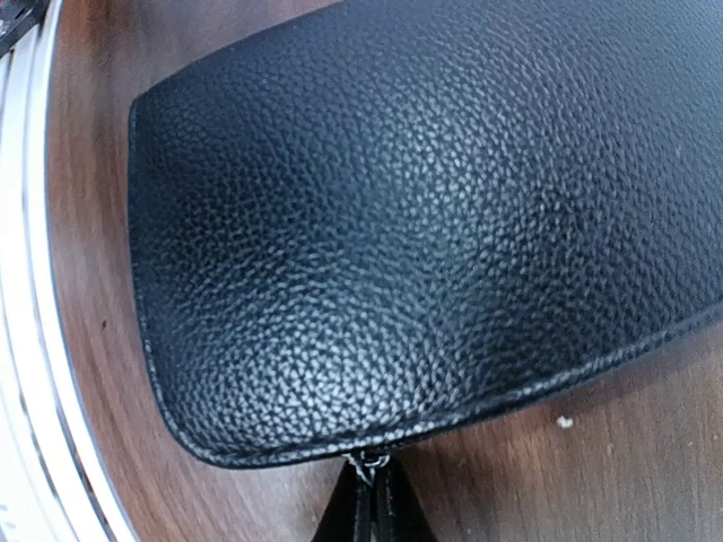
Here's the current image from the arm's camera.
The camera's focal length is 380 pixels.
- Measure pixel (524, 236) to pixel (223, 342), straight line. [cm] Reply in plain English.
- I get 5.5 cm.
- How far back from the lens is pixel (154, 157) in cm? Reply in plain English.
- I'd estimate 7.6 cm.
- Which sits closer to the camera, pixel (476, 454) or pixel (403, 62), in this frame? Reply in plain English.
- Pixel (403, 62), it seems.
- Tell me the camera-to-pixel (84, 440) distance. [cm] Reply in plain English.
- Its depth is about 11.3 cm.
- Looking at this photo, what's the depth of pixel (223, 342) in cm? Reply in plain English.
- Pixel (223, 342) sits about 6.5 cm away.
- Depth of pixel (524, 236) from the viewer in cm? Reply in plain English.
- Its depth is about 5.8 cm.
